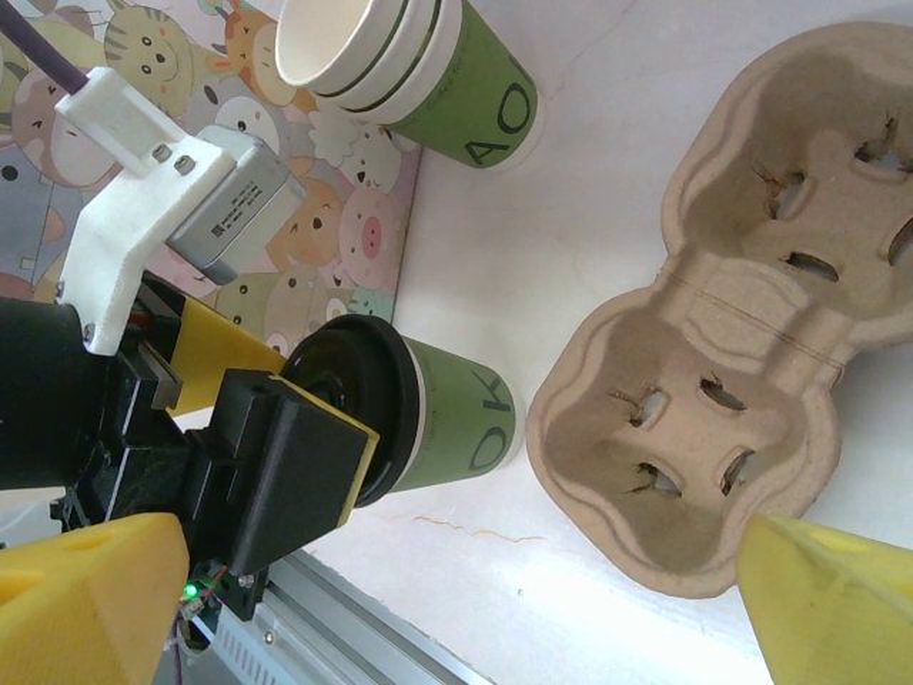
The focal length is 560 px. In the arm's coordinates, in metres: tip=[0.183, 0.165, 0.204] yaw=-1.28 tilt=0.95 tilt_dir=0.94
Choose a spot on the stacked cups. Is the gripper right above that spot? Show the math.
Stacked cups: at (478, 100)
Going straight down, the gripper lands at: (729, 506)
Error right in the image ≈ -0.096 m
Error up in the image ≈ 0.205 m
Image right, in the arm's axes = (cos(yaw), sin(yaw)) = (cos(-1.28), sin(-1.28)) = (0.287, -0.958)
Image up, in the arm's axes = (-sin(yaw), cos(yaw)) = (0.958, 0.287)
Move = error right × image right + error up × image up = -0.096 × (0.287, -0.958) + 0.205 × (0.958, 0.287) = (0.169, 0.151) m
New position = tip + move = (0.183, 0.165) + (0.169, 0.151) = (0.352, 0.316) m
Distance to move = √(0.169² + 0.151²) = 0.227 m
Lined up (within 0.02 m)? 0.227 ≥ 0.02, so no
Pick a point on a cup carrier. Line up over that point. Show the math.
Cup carrier: at (713, 358)
Going straight down, the gripper lands at: (729, 506)
Error right in the image ≈ 0.005 m (as if seen from straight overhead; perspective puts the point's pixel left of the landing spot)
Error up in the image ≈ 0.054 m
Image right, in the arm's axes = (cos(yaw), sin(yaw)) = (cos(-1.28), sin(-1.28)) = (0.287, -0.958)
Image up, in the arm's axes = (-sin(yaw), cos(yaw)) = (0.958, 0.287)
Move = error right × image right + error up × image up = 0.005 × (0.287, -0.958) + 0.054 × (0.958, 0.287) = (0.053, 0.011) m
New position = tip + move = (0.183, 0.165) + (0.053, 0.011) = (0.236, 0.176) m
Distance to move = √(0.053² + 0.011²) = 0.054 m
Lined up to begin with (within 0.02 m)? 0.054 ≥ 0.02, so no
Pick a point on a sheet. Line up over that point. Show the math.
Sheet: at (364, 171)
Going straight down, the gripper lands at: (729, 506)
Error right in the image ≈ -0.199 m
Error up in the image ≈ 0.207 m
Image right, in the arm's axes = (cos(yaw), sin(yaw)) = (cos(-1.28), sin(-1.28)) = (0.287, -0.958)
Image up, in the arm's axes = (-sin(yaw), cos(yaw)) = (0.958, 0.287)
Move = error right × image right + error up × image up = -0.199 × (0.287, -0.958) + 0.207 × (0.958, 0.287) = (0.141, 0.250) m
New position = tip + move = (0.183, 0.165) + (0.141, 0.250) = (0.324, 0.415) m
Distance to move = √(0.141² + 0.250²) = 0.287 m
Lined up to begin with (within 0.02 m)? 0.287 ≥ 0.02, so no
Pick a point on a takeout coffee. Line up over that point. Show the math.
Takeout coffee: at (454, 420)
Going straight down, the gripper lands at: (729, 506)
Error right in the image ≈ -0.103 m
Error up in the image ≈ 0.036 m
Image right, in the arm's axes = (cos(yaw), sin(yaw)) = (cos(-1.28), sin(-1.28)) = (0.287, -0.958)
Image up, in the arm's axes = (-sin(yaw), cos(yaw)) = (0.958, 0.287)
Move = error right × image right + error up × image up = -0.103 × (0.287, -0.958) + 0.036 × (0.958, 0.287) = (0.005, 0.109) m
New position = tip + move = (0.183, 0.165) + (0.005, 0.109) = (0.188, 0.274) m
Distance to move = √(0.005² + 0.109²) = 0.109 m
Lined up to begin with (within 0.02 m)? 0.109 ≥ 0.02, so no
